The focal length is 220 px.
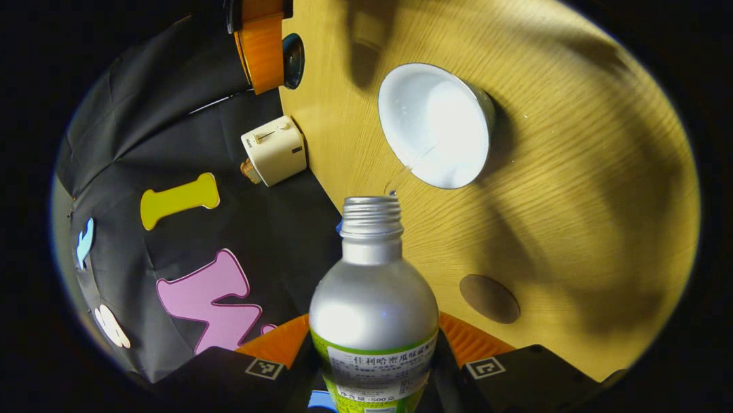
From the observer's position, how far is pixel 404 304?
72 millimetres

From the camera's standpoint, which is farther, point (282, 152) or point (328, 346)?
point (282, 152)

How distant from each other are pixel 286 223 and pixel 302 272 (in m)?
0.129

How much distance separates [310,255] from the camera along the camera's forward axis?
1.391 ft

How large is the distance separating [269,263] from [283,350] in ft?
1.176

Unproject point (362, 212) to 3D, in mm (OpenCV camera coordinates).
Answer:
(-2, 3, 86)

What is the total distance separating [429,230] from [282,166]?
1.265ft

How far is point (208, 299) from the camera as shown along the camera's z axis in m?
0.294

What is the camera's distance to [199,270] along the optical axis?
0.325 meters

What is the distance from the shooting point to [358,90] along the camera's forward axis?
0.695ft

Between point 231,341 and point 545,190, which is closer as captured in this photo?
point 545,190

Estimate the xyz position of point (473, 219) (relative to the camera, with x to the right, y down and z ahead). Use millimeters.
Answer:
(93, 12, 172)

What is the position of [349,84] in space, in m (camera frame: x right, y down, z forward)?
(-0.021, -0.162, 0.217)

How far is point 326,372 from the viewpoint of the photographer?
7.4 cm

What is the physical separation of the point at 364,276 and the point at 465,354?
0.199ft

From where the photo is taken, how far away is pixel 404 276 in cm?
8.2

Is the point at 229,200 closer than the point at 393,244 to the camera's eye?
No

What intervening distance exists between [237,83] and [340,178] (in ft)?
2.033

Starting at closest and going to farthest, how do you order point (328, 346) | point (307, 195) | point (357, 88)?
point (328, 346)
point (357, 88)
point (307, 195)

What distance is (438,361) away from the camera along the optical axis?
0.228 ft

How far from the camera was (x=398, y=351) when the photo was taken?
6.4 centimetres

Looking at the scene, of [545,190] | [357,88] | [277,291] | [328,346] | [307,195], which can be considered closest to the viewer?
[328,346]

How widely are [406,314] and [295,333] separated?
6.0 cm
